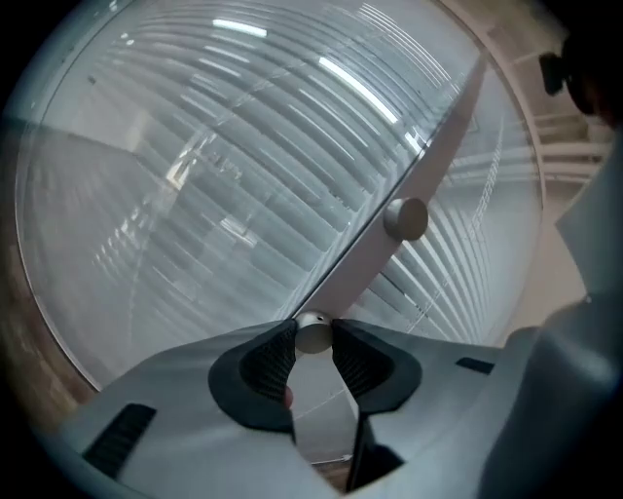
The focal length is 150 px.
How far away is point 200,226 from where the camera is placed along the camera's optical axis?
11.1cm

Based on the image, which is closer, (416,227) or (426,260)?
(416,227)

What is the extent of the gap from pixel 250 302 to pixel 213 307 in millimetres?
39

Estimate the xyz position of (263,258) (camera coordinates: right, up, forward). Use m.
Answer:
(-0.044, -0.009, 0.128)

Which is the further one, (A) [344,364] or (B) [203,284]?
(B) [203,284]

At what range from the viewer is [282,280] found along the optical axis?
135mm

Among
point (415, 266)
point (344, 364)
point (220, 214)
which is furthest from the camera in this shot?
point (415, 266)

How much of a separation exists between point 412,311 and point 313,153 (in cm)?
23.9

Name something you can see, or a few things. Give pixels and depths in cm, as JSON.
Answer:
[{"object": "small round metal knob", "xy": [312, 333], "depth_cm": 9.5}]

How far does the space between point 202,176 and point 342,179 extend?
0.404 feet

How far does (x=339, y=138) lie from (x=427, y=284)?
0.218m

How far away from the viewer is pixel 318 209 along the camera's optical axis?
0.128 metres

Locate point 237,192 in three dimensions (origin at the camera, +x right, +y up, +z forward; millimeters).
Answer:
(-64, 48, 113)

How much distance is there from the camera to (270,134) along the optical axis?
0.105 m

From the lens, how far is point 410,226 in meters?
0.091

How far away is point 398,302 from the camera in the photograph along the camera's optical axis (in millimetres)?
174

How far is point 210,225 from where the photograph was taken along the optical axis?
0.372 ft

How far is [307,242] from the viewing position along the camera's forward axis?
0.434ft
